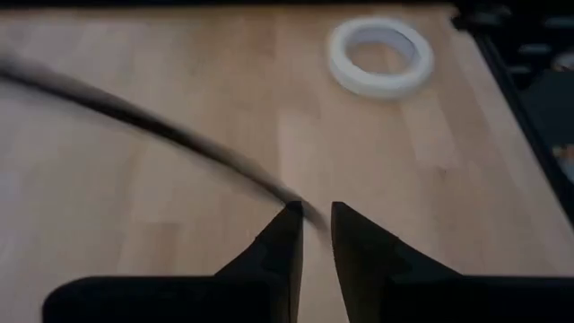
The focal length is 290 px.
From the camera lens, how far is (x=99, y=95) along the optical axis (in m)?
0.305

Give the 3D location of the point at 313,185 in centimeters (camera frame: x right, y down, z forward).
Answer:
(2.2, 1.9, 25.7)

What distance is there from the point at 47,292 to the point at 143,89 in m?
0.201

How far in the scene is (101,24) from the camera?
36.1 cm

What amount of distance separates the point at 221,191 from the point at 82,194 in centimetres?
12.2

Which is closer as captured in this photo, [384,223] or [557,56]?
[384,223]

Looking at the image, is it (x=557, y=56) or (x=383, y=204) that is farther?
(x=557, y=56)

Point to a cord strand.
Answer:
(161, 130)

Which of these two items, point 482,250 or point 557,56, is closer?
point 482,250

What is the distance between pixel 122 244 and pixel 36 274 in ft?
0.214

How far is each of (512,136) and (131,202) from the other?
1.200ft

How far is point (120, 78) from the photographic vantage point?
0.317 meters

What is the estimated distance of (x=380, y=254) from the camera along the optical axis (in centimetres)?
6.6

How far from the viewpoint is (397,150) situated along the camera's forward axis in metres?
0.275

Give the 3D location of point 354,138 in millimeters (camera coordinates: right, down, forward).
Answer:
(64, -24, 281)

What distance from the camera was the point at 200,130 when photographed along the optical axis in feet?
0.930

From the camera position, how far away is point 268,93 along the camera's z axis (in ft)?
1.009

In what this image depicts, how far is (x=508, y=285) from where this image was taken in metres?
0.035
